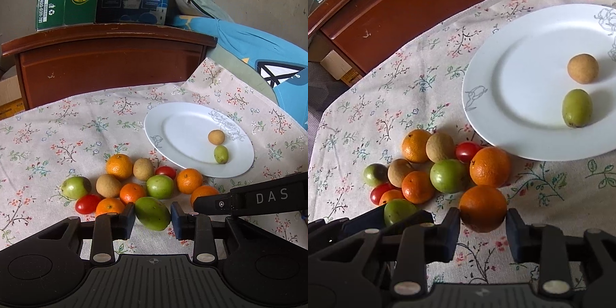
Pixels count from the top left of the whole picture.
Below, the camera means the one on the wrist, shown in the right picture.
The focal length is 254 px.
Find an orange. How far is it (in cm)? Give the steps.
Pixel: (482, 207)
Edges: (471, 228), (494, 187)
Apparent size = √((494 - 471)² + (228 - 187)²) = 47 px
Actual size ≈ 2.7 cm
Distance from the camera = focal length × actual size / apparent size = 254 × 2.7 / 47 = 14.6 cm
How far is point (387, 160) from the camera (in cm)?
28.4
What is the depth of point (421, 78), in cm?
33.3
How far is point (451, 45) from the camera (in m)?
0.332
